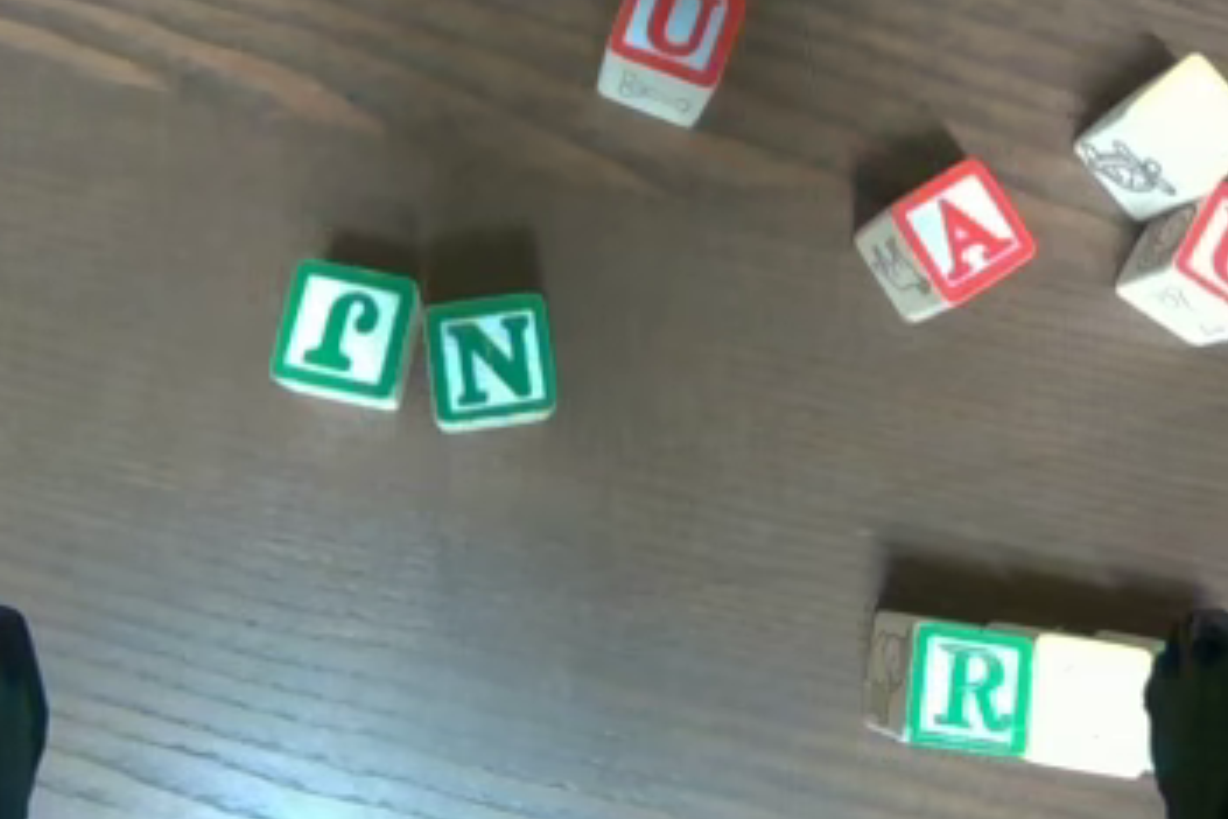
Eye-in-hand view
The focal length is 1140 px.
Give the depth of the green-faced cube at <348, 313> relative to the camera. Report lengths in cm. 27.3cm or so.
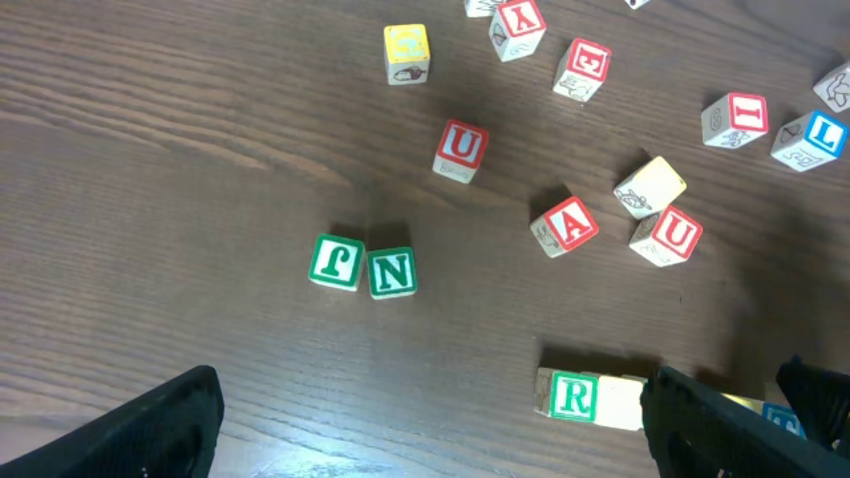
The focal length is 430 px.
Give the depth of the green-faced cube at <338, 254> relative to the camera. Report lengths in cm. 27.3cm or so.
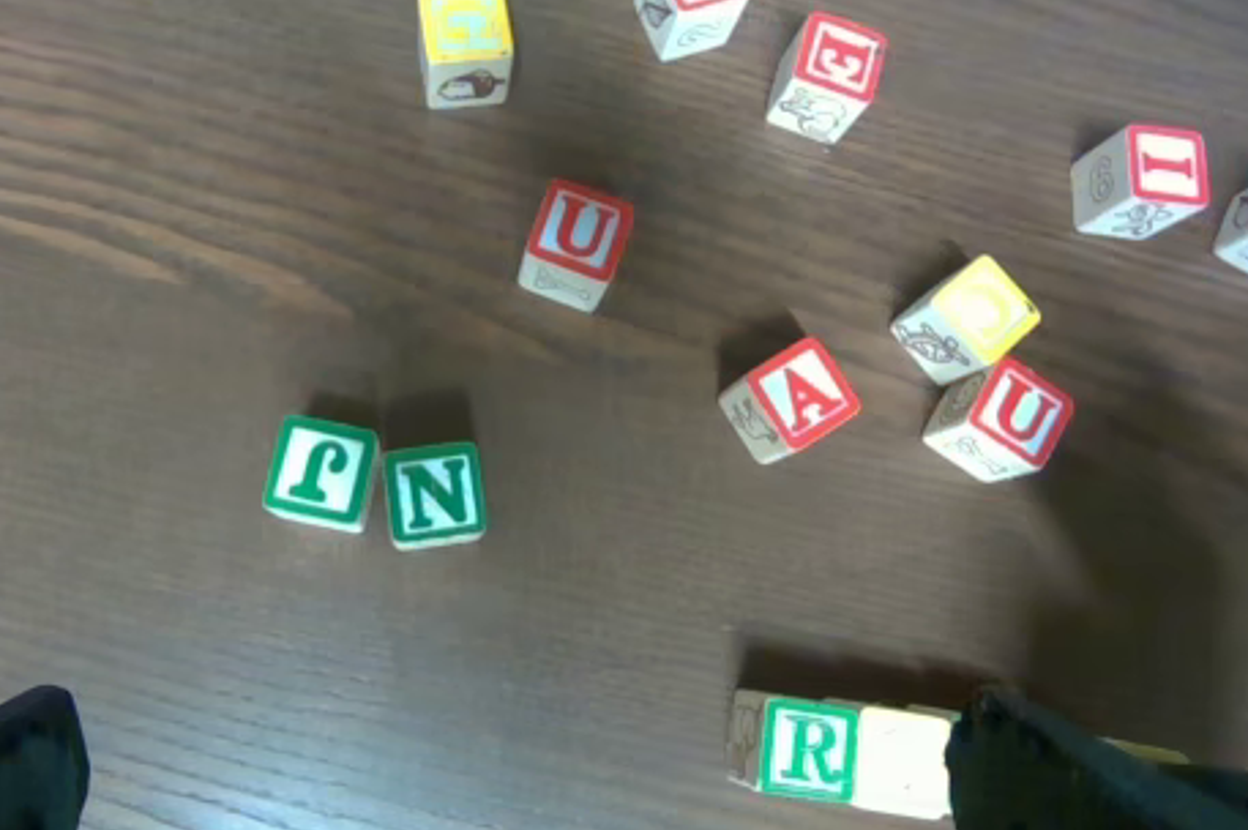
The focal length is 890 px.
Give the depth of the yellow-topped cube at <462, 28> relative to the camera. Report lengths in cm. 30.6cm or so.
